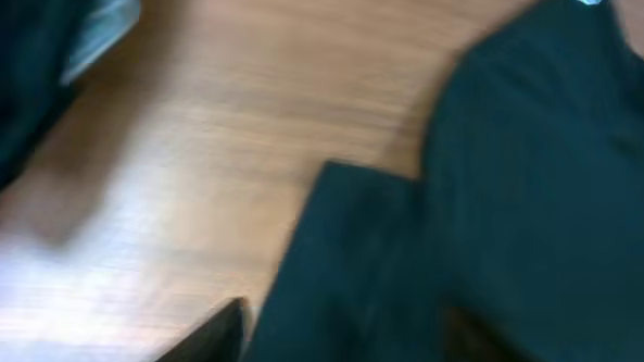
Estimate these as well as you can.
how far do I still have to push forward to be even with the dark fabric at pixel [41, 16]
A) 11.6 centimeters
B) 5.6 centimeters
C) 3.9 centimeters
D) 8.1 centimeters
D
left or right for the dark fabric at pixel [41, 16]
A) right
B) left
B
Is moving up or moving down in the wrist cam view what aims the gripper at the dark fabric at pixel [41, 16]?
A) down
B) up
B
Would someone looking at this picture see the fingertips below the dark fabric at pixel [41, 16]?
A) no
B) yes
B
